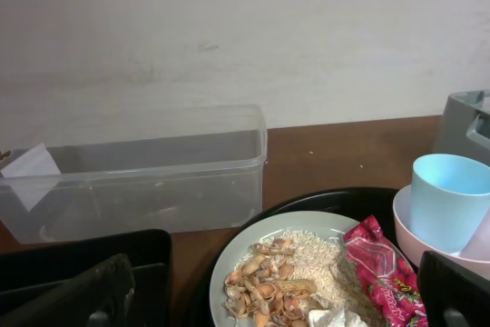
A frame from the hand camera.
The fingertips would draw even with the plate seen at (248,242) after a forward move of 18 cm.
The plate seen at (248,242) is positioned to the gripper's left.
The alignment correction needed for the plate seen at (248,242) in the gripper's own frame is 3 cm to the left and 14 cm down.
